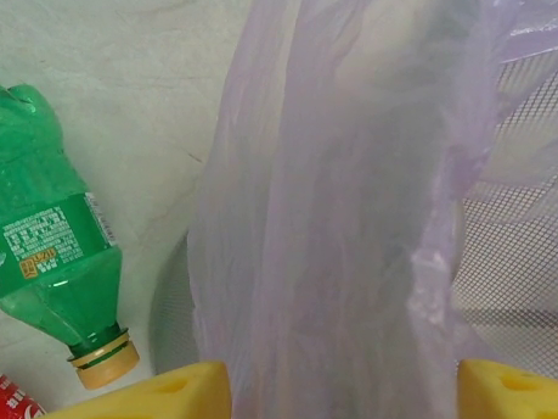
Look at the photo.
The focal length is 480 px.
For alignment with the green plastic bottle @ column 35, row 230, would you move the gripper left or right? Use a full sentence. For alignment with the green plastic bottle @ column 35, row 230, the direction of travel is left.
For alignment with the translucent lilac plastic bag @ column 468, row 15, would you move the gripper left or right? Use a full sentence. For alignment with the translucent lilac plastic bag @ column 468, row 15, the direction of travel is right.
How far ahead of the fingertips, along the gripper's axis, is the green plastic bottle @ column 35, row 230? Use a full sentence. Moving straight along its axis, the tool tip reaches the level of the green plastic bottle @ column 35, row 230 after 12.9 cm.
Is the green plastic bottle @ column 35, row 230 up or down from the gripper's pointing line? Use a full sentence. In the gripper frame, the vertical direction toward the green plastic bottle @ column 35, row 230 is down.
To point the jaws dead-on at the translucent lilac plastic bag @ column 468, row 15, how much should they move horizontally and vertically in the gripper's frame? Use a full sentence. The sideways and vertical offset from the gripper's axis to the translucent lilac plastic bag @ column 468, row 15 is 4.0 cm right and 6.0 cm up.
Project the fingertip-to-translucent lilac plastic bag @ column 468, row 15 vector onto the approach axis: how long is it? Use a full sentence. The approach-axis offset between the TCP and the translucent lilac plastic bag @ column 468, row 15 is 9.2 cm.
